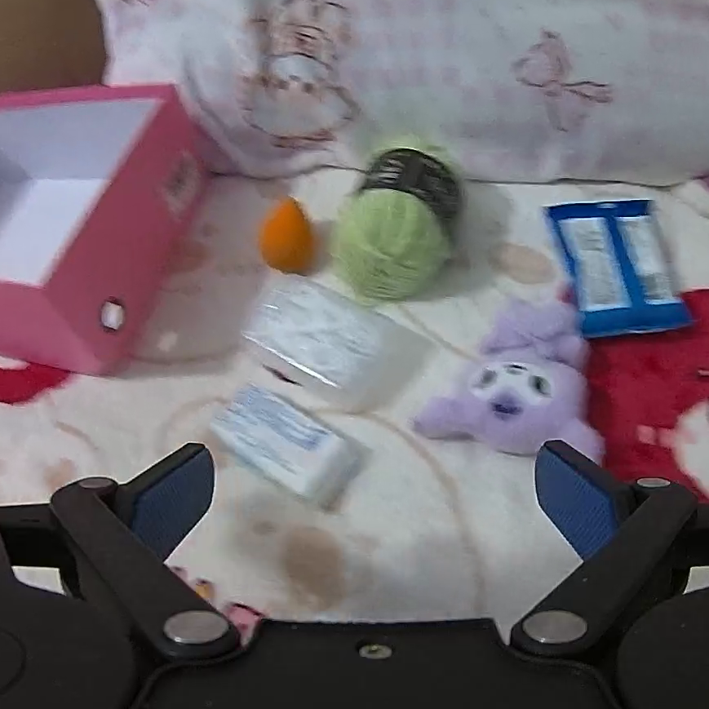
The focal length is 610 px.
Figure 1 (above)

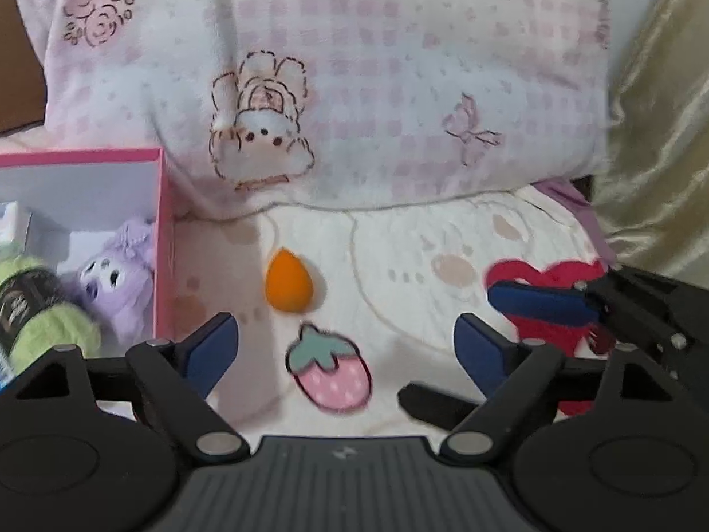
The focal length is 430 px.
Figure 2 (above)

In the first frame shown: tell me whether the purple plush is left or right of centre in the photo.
right
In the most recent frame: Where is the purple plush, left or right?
left
